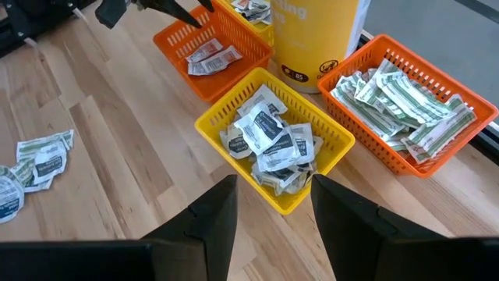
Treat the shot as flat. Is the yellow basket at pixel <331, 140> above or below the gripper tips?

above

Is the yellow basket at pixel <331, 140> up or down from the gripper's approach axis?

down

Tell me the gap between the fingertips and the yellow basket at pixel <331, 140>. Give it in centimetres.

20.8 centimetres

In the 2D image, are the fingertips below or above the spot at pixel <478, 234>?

above

